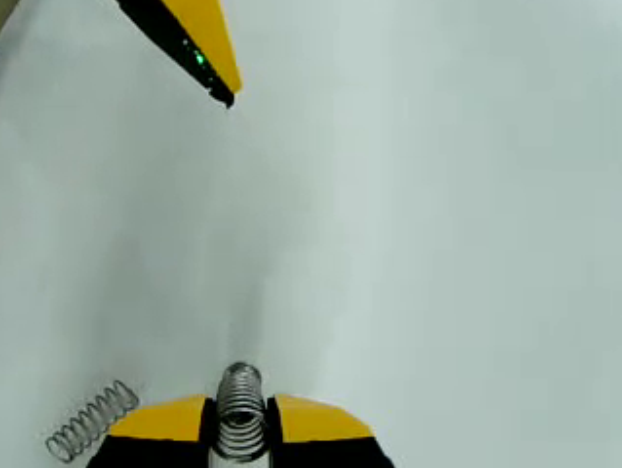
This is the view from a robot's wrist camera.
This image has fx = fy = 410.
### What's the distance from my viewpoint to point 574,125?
23.9 cm.

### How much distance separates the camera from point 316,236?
19.6 cm.

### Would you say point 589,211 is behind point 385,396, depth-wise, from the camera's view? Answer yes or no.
Yes.

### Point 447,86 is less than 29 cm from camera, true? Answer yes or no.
Yes.

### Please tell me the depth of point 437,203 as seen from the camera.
20.9 cm.

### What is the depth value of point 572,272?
21.6 cm.

